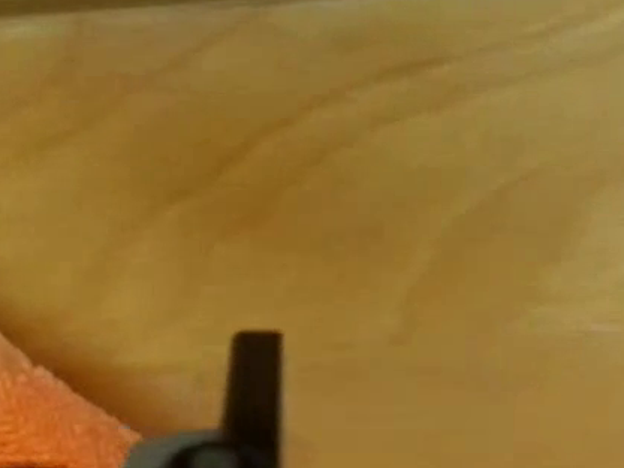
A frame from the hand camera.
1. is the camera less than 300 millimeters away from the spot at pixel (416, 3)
yes
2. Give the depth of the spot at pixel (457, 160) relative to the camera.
201 millimeters, roughly.
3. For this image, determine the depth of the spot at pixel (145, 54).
Estimated at 194 millimeters.
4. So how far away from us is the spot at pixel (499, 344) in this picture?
Around 209 millimeters.
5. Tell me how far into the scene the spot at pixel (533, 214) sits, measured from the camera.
It's 204 millimeters away.
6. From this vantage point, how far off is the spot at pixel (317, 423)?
211 millimeters.
